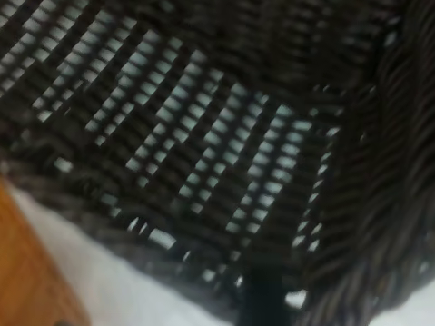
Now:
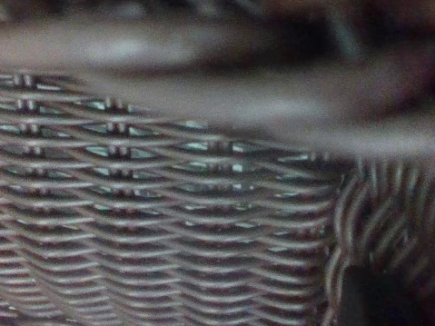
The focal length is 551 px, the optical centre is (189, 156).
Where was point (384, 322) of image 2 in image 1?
on the gripper
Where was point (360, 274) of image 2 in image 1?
on the gripper
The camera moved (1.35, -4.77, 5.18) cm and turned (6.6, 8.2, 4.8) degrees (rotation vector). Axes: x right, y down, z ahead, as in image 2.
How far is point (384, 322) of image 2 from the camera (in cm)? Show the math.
Match in image 1: it moves with the camera, so can't triangulate
Depth ≈ 9.8 cm
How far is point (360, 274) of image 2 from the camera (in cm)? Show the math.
Match in image 1: it moves with the camera, so can't triangulate
Depth ≈ 11.8 cm
